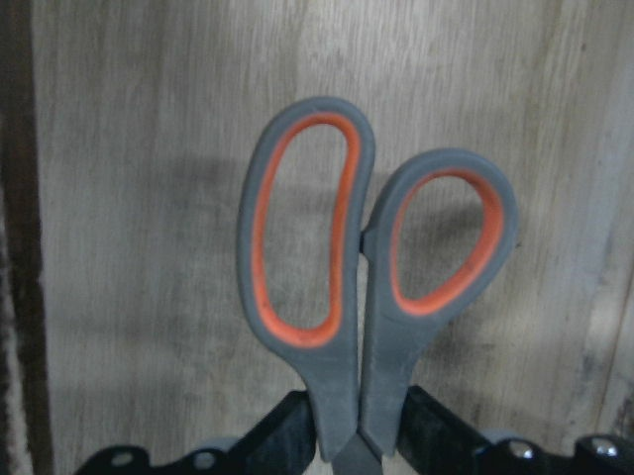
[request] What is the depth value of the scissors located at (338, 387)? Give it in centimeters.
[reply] 13.7
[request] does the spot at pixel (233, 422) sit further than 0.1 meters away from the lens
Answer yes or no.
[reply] Yes.
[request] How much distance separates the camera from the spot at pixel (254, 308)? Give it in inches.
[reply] 5.2
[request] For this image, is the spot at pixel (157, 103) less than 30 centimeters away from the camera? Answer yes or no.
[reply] Yes.
